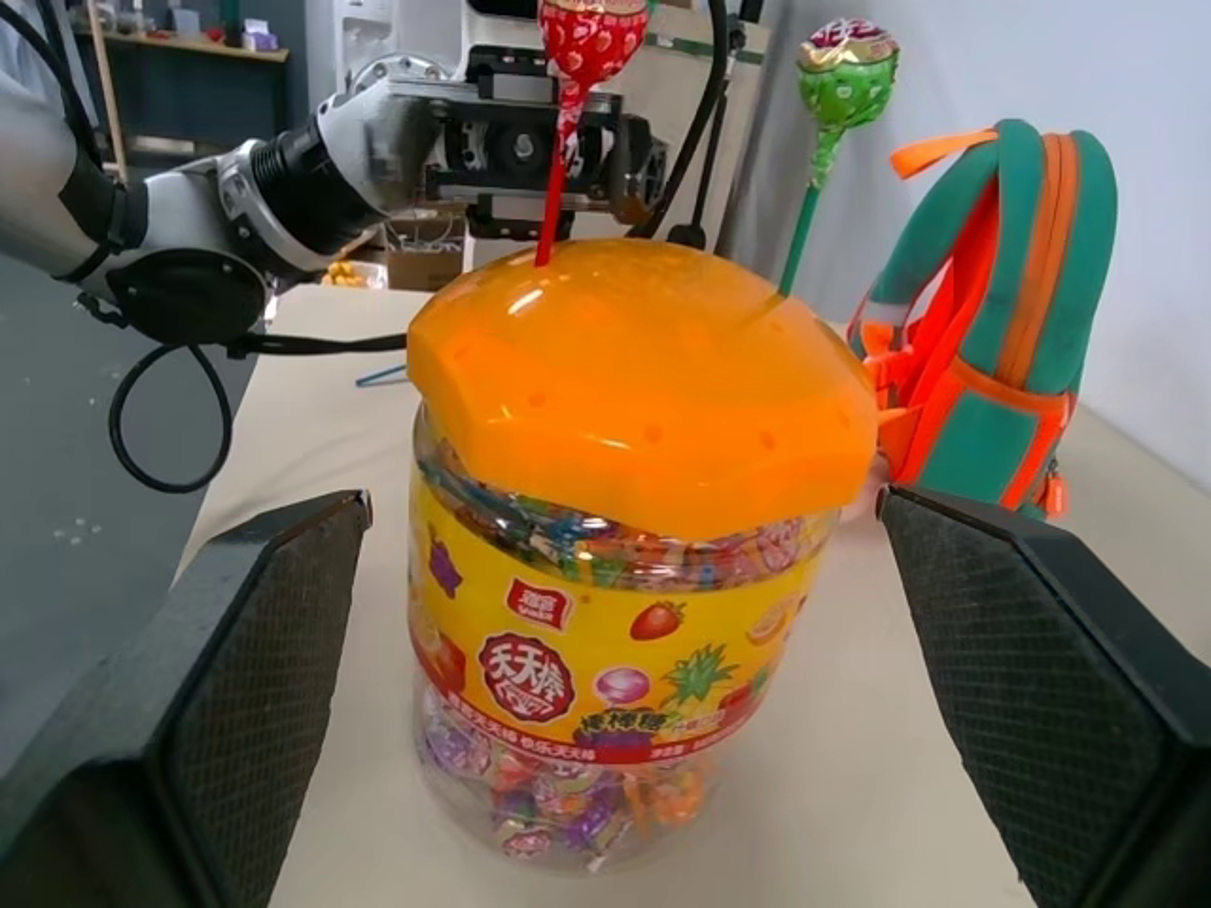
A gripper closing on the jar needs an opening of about 0.112m.
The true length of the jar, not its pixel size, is 0.204m.
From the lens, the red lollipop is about 0.191m away.
